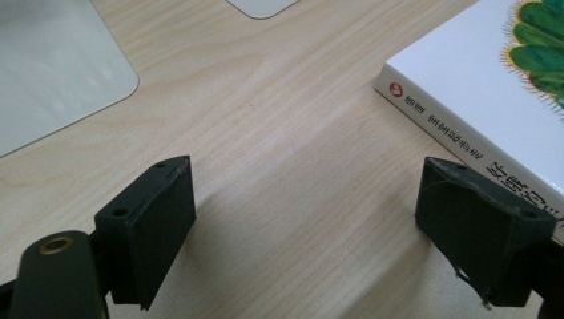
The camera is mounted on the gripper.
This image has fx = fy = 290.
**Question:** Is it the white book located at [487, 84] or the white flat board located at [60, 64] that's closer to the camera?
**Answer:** The white book

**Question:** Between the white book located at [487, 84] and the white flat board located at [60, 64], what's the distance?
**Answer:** 0.188 meters

